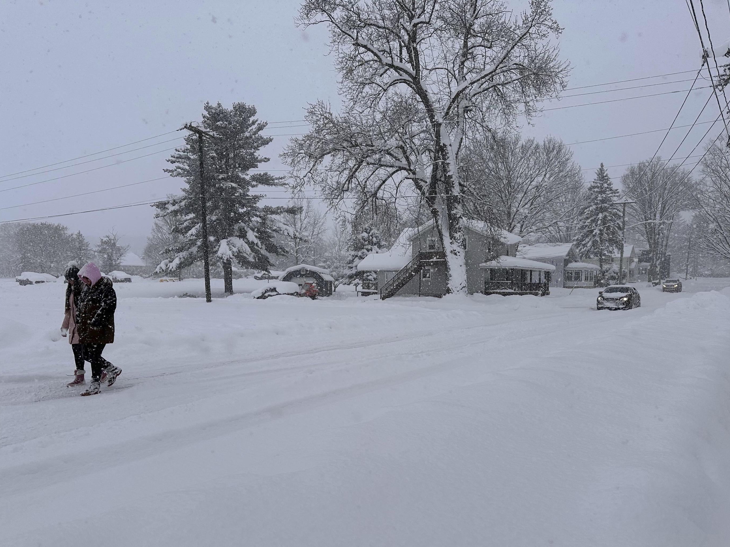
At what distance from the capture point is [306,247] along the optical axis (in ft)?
208

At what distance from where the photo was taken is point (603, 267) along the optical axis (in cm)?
5246

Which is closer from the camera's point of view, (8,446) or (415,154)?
(8,446)

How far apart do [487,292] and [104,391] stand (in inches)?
1307

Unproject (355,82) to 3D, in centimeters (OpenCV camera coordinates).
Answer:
(-43, -921, 2076)

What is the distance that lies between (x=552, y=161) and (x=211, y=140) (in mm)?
28389

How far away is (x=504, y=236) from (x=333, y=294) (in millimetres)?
21071

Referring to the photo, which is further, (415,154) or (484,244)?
(484,244)

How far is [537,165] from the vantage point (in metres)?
37.2

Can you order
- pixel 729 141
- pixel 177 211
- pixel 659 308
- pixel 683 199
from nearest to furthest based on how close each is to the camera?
pixel 659 308
pixel 729 141
pixel 177 211
pixel 683 199

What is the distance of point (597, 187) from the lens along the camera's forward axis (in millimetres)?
51212

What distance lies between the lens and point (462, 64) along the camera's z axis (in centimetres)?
2114

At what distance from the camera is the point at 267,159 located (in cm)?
3426

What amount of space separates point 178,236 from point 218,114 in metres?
10.0

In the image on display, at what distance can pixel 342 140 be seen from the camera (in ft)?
67.7

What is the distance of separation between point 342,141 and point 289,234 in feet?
42.0

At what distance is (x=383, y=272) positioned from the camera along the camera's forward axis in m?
37.1

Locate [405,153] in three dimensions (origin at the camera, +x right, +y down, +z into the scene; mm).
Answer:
(2032, -5992, 21493)

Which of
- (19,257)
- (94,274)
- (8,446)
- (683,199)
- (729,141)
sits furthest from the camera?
(19,257)

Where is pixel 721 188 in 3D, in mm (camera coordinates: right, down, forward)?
(28081, -6732, 33300)

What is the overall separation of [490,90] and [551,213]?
75.5ft

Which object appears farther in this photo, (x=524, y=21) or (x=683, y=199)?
(x=683, y=199)
